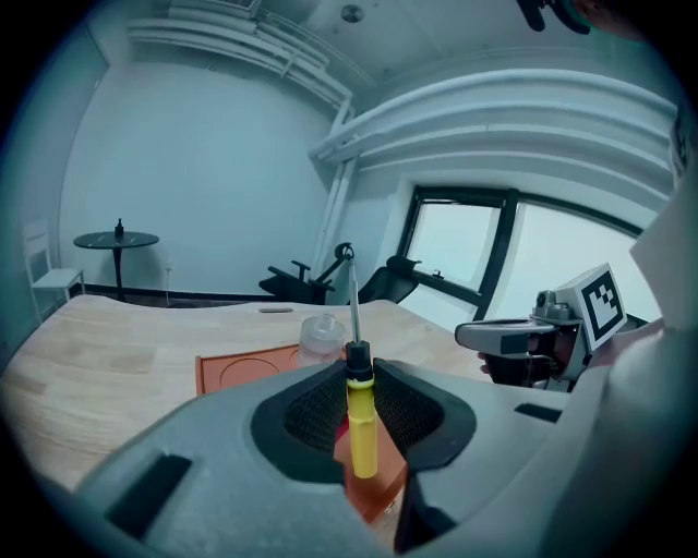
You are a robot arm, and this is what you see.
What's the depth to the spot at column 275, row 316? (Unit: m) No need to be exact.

Around 0.5 m

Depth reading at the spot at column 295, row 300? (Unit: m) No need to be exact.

Around 1.4 m

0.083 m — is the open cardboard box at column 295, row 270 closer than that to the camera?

Not in frame

